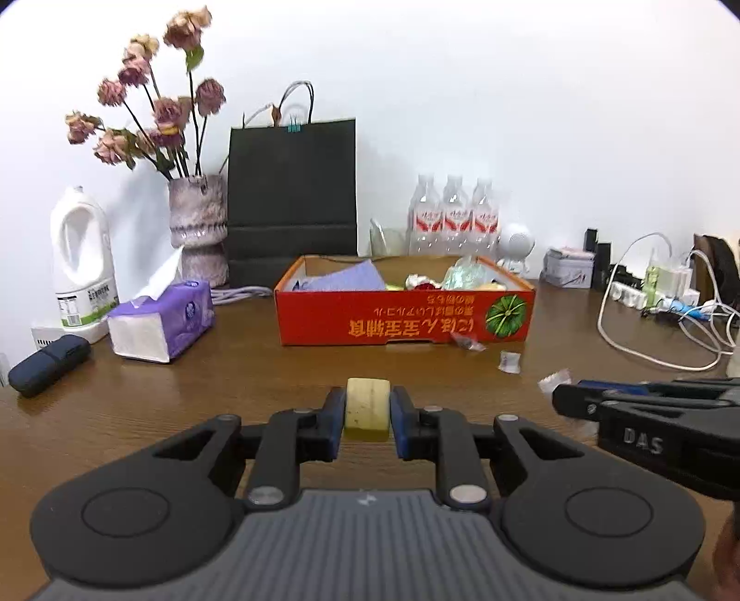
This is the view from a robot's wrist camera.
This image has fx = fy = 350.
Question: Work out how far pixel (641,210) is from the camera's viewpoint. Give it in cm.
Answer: approximately 69.3 centimetres

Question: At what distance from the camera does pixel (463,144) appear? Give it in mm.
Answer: approximately 669 millimetres

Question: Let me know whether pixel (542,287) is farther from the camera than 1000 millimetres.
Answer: no

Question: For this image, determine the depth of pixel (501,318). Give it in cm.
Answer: approximately 41.5 centimetres

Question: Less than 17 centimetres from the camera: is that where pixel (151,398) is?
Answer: no

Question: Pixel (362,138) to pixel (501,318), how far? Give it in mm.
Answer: approximately 486 millimetres

